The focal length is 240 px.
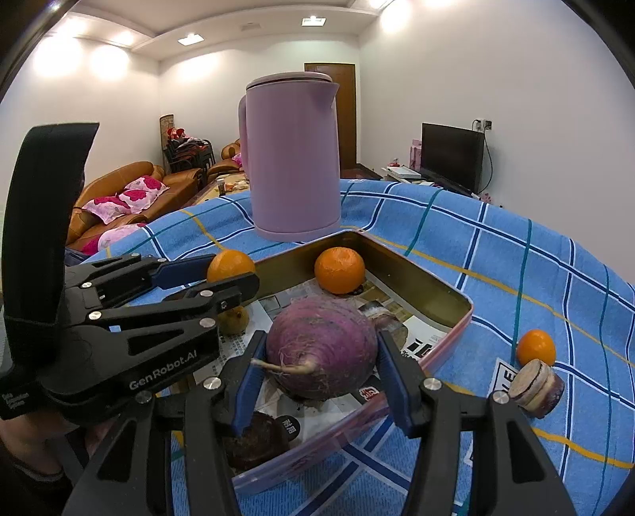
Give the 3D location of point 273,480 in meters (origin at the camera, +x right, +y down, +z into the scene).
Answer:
(-0.024, 0.106, 0.089)

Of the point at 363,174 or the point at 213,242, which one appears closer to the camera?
the point at 213,242

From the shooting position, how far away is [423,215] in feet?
1.029

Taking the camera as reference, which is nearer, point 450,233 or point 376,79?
point 450,233

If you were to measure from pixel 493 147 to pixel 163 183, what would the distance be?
3329mm

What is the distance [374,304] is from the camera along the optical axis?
0.168 meters

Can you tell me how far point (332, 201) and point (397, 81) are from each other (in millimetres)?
2965

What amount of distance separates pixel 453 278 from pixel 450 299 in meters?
0.099

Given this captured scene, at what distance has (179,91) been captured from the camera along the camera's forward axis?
2.783 meters

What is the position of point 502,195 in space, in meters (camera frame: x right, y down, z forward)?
(1.203, -0.513, 1.222)

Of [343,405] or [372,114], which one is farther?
[372,114]

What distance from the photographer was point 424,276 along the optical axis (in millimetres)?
186

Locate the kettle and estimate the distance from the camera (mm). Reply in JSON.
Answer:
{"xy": [291, 159], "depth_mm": 274}

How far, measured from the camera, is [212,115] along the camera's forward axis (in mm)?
3194

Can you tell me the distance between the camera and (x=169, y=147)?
2974 millimetres

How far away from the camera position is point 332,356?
0.293ft

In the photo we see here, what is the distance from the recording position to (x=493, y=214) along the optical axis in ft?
0.900

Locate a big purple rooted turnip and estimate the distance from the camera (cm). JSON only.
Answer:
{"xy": [321, 353], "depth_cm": 8.9}

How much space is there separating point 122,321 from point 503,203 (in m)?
1.796
